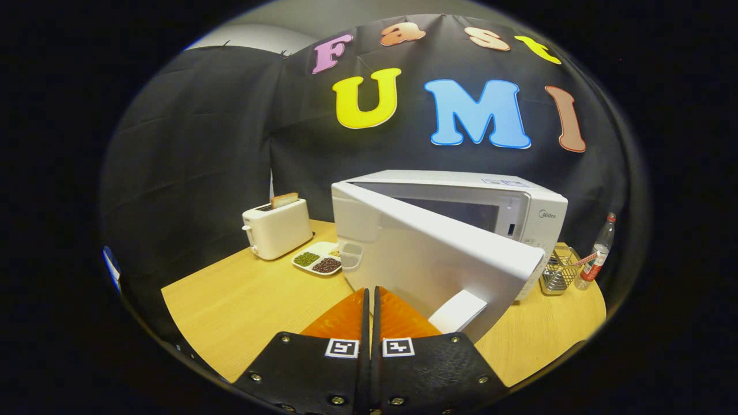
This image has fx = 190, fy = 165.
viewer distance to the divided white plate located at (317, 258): 48.0 cm
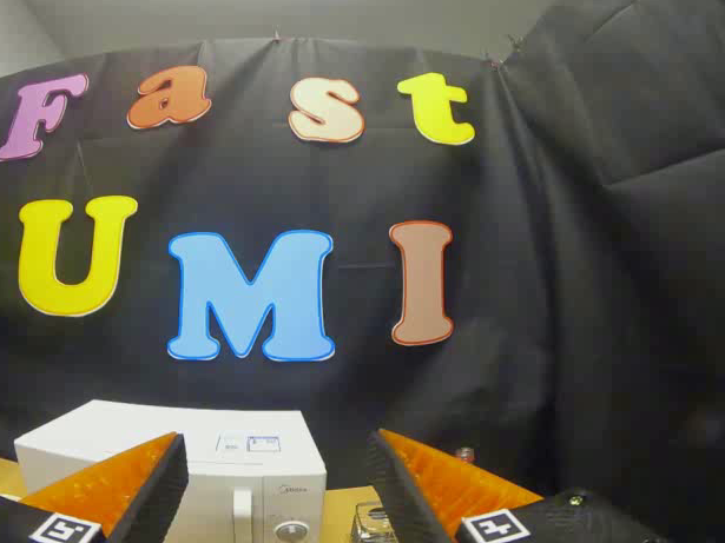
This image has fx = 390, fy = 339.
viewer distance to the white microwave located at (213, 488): 31.7 cm
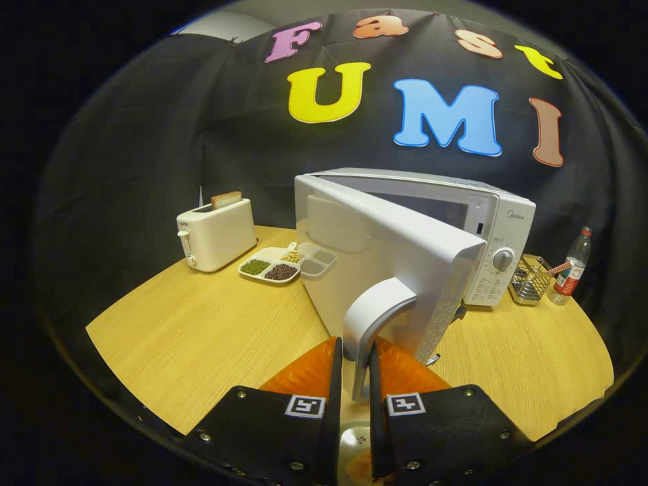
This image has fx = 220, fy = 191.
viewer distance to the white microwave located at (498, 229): 24.4 cm
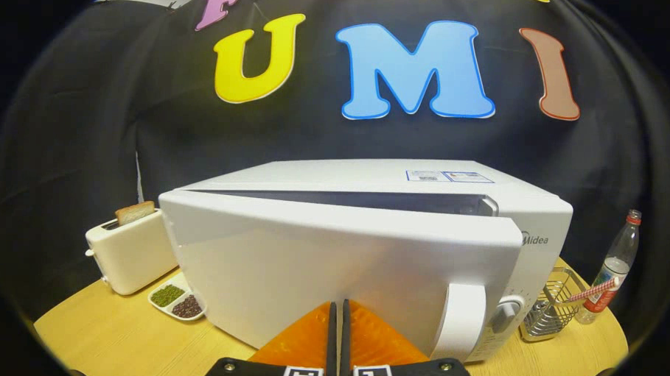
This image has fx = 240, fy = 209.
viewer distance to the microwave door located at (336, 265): 12.3 cm
